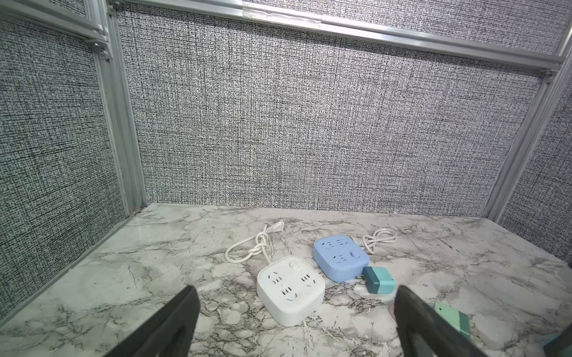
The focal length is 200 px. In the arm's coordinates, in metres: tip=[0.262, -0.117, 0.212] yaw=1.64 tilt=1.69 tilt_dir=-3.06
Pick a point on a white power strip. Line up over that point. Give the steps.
White power strip: pixel (290, 286)
Spot straight below the gripper: below the picture
Offset right in the picture ≈ 0.017 m
Offset up in the picture ≈ 0.182 m
Picture right, in the arm's axes = (cos(yaw), sin(yaw)) = (cos(1.64), sin(1.64)) = (-0.069, 0.998)
Picture up, in the arm's axes = (-sin(yaw), cos(yaw)) = (-0.998, -0.069)
Move = offset right × picture right + offset up × picture up = 0.017 × (-0.069, 0.998) + 0.182 × (-0.998, -0.069) = (-0.183, 0.004) m
Target = tip + move = (0.262, -0.117) + (-0.183, 0.004) = (0.079, -0.113) m
Distance to move = √((-0.183)² + 0.004²) = 0.183 m
Already lined up (within 0.02 m)? 0.183 ≥ 0.02, so no
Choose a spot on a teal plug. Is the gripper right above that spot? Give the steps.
Teal plug: pixel (380, 283)
Spot straight below the gripper: below the picture
Offset right in the picture ≈ 0.178 m
Offset up in the picture ≈ 0.209 m
Picture right, in the arm's axes = (cos(yaw), sin(yaw)) = (cos(1.64), sin(1.64)) = (-0.069, 0.998)
Picture up, in the arm's axes = (-sin(yaw), cos(yaw)) = (-0.998, -0.069)
Move = offset right × picture right + offset up × picture up = 0.178 × (-0.069, 0.998) + 0.209 × (-0.998, -0.069) = (-0.221, 0.163) m
Target = tip + move = (0.262, -0.117) + (-0.221, 0.163) = (0.041, 0.046) m
Distance to move = √((-0.221)² + 0.163²) = 0.275 m
Lined up (within 0.02 m)? 0.275 ≥ 0.02, so no
